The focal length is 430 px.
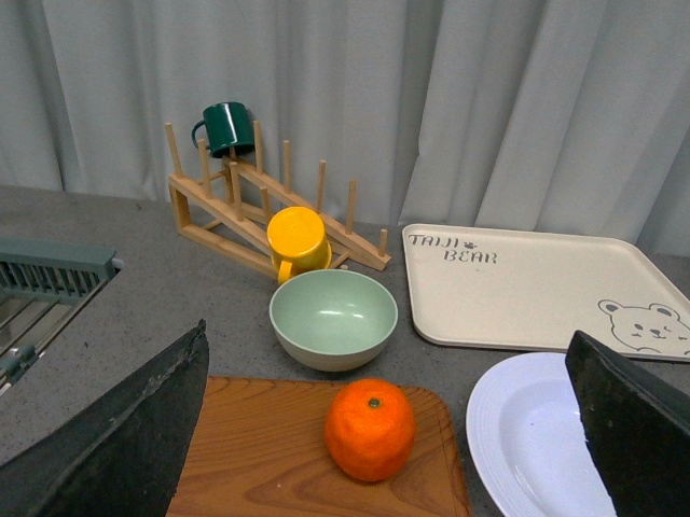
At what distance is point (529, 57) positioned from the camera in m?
0.569

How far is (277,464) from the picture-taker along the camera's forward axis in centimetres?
36.1

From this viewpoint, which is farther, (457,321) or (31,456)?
(457,321)

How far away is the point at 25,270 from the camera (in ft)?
2.074

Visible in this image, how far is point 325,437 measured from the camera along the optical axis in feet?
1.153

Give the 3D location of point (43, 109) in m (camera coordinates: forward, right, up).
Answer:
(0.718, -0.507, 0.263)

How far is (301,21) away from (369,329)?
0.433 meters

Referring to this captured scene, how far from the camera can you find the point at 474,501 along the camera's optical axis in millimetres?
353

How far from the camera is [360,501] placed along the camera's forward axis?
34.0 cm

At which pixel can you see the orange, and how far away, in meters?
(369,428), 0.321 meters

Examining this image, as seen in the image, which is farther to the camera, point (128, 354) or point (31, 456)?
point (128, 354)

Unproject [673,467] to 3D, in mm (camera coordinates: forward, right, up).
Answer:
(70, 54, -33)

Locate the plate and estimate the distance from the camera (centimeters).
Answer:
(528, 442), 39.6 centimeters

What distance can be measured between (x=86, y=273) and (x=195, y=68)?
342 mm

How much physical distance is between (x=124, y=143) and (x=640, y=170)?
0.833 meters

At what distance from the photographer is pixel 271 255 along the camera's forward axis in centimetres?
56.1

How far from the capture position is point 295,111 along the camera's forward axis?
0.664 meters

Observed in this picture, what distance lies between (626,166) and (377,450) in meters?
0.597
